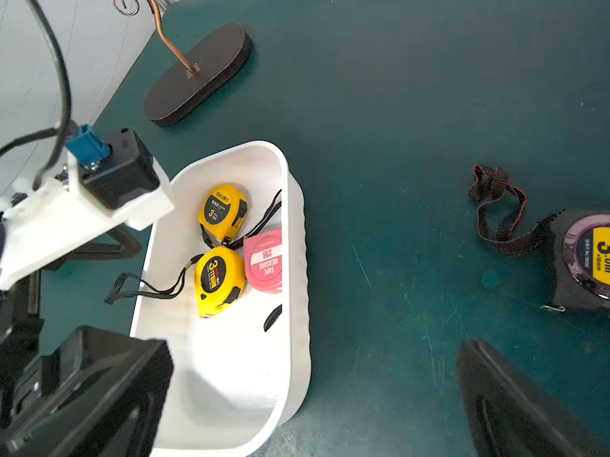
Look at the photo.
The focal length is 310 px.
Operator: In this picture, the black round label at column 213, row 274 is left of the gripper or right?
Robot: Left.
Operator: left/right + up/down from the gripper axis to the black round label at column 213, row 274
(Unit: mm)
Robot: 99 millimetres to the left / 139 millimetres down.
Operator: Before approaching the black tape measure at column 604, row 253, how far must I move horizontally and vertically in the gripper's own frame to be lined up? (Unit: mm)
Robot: 190 millimetres to the right / 36 millimetres down.
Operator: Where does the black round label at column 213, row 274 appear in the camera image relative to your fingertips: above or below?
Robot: Above.
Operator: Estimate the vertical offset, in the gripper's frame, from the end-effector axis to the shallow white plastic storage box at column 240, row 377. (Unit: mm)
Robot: 194 millimetres down.
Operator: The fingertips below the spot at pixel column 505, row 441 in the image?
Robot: No.
